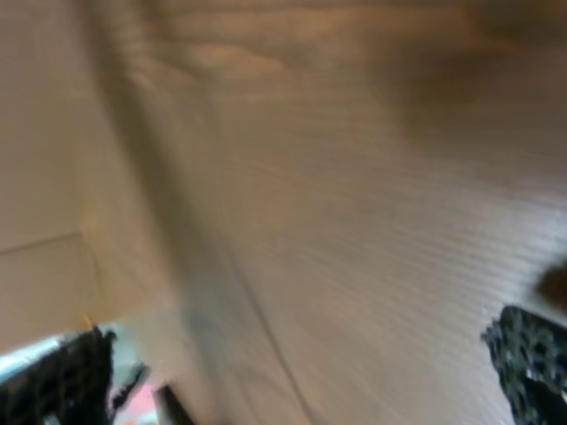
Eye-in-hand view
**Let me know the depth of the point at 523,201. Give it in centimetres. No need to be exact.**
about 10 centimetres

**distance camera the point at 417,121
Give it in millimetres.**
about 114 millimetres

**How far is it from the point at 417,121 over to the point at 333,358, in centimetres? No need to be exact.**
about 12 centimetres

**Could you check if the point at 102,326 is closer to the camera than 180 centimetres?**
yes

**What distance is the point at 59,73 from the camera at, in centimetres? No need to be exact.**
about 62 centimetres

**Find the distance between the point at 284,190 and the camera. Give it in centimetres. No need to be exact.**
about 18 centimetres

